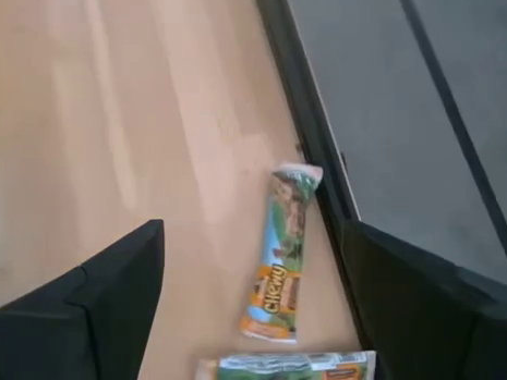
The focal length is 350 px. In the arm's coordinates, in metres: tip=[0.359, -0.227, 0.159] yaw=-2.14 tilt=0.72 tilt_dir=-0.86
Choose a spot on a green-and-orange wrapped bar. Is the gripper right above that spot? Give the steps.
Green-and-orange wrapped bar: pixel (280, 259)
Going straight down, the gripper lands at: (174, 273)
Offset right in the picture: about 0.078 m
Offset up in the picture: about 0.010 m
Picture right, in the arm's axes = (cos(yaw), sin(yaw)) = (cos(-2.14), sin(-2.14)) = (-0.539, -0.842)
Picture up, in the arm's axes = (-sin(yaw), cos(yaw)) = (0.842, -0.539)
Move = offset right * picture right + offset up * picture up = 0.078 * (-0.539, -0.842) + 0.010 * (0.842, -0.539) = (-0.034, -0.071) m
New position = tip + move = (0.359, -0.227) + (-0.034, -0.071) = (0.325, -0.298) m
Distance to move = sqrt((-0.034)^2 + (-0.071)^2) = 0.079 m
Lined up (within 0.02 m)? 0.079 >= 0.02, so no
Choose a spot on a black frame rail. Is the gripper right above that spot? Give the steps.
Black frame rail: pixel (305, 151)
Going straight down, the gripper lands at: (174, 273)
Offset right in the picture: about 0.112 m
Offset up in the picture: about 0.107 m
Picture right, in the arm's axes = (cos(yaw), sin(yaw)) = (cos(-2.14), sin(-2.14)) = (-0.539, -0.842)
Picture up, in the arm's axes = (-sin(yaw), cos(yaw)) = (0.842, -0.539)
Move = offset right * picture right + offset up * picture up = 0.112 * (-0.539, -0.842) + 0.107 * (0.842, -0.539) = (0.030, -0.152) m
New position = tip + move = (0.359, -0.227) + (0.030, -0.152) = (0.389, -0.379) m
Distance to move = sqrt(0.030^2 + (-0.152)^2) = 0.155 m
Lined up (within 0.02 m)? 0.155 >= 0.02, so no
